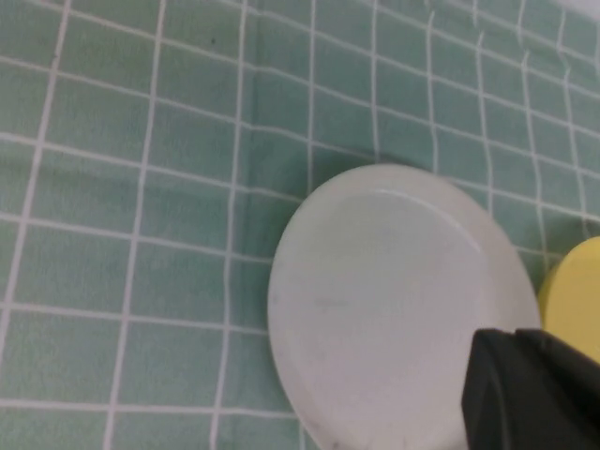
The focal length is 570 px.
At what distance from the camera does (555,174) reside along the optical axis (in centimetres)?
42.9

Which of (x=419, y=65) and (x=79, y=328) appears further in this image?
(x=419, y=65)

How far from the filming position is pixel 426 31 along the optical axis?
1.317 ft

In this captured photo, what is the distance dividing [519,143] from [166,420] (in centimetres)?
31.7

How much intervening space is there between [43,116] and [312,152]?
0.474 feet

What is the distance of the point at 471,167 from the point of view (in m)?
0.395

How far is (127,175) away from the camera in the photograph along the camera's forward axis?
10.89 inches

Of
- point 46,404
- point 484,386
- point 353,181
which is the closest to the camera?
point 484,386

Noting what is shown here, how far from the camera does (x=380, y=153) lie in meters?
0.357

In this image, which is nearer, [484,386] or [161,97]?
[484,386]

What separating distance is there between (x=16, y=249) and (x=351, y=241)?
173 mm

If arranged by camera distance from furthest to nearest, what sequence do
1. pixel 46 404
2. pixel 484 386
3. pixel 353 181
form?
pixel 353 181 → pixel 46 404 → pixel 484 386

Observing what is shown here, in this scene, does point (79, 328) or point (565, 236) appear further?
point (565, 236)

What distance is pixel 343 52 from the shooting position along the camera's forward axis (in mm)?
361

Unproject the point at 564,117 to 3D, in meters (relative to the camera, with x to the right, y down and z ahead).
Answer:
(0.213, -0.090, 0.450)

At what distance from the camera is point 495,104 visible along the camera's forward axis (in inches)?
16.55

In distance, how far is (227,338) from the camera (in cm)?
27.5

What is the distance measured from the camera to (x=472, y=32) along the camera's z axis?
1.405 feet

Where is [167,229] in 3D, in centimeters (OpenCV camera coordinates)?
(-6.2, -0.2, 27.8)

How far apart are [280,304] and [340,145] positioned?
0.352 feet

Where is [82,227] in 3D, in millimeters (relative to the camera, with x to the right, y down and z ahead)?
(-97, -2, 261)

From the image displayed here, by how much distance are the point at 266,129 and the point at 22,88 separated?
12.4 centimetres

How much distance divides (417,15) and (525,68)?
0.349ft
